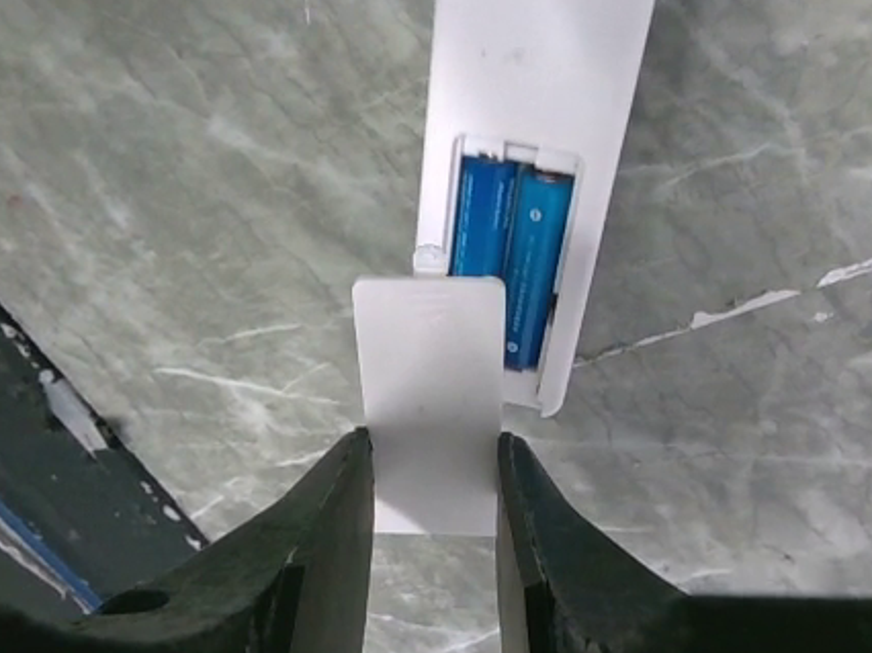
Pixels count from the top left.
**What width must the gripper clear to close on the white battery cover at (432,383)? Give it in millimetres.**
24 mm

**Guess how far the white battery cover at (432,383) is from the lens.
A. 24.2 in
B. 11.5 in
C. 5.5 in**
C.

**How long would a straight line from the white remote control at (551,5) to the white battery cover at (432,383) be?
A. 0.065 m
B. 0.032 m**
A.

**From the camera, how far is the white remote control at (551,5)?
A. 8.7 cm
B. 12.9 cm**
B.

